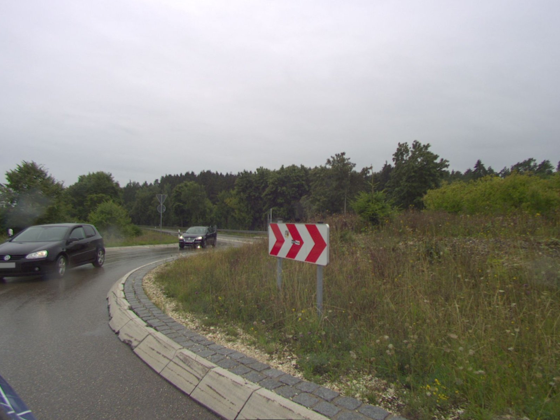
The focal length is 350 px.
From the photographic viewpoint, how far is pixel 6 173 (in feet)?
70.4

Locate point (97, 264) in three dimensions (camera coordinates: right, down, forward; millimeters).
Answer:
(-6460, 1852, 12221)

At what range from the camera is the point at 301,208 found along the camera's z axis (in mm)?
62916

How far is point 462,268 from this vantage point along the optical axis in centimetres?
541

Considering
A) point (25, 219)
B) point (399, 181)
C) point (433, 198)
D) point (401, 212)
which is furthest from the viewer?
point (399, 181)

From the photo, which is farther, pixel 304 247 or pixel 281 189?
pixel 281 189

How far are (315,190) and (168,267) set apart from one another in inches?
2039

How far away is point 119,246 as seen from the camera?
21505 mm

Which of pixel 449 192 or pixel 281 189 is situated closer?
pixel 449 192

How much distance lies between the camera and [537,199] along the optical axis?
30.9 ft

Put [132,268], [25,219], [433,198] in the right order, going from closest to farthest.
[132,268] < [433,198] < [25,219]

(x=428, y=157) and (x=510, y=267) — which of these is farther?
(x=428, y=157)

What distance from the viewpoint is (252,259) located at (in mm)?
9343

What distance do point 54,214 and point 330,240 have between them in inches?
929

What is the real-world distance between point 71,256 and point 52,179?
1603 centimetres

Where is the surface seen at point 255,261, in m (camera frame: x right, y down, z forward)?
(-0.60, 1.24, 8.69)

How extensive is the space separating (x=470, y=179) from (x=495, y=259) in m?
7.29

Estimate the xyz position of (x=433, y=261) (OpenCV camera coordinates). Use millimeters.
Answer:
(2655, 867, 6099)

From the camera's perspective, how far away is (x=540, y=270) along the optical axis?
494 centimetres

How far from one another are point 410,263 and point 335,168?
45708mm

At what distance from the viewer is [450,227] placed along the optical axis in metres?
7.79

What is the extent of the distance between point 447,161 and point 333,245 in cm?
4247

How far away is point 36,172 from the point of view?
889 inches
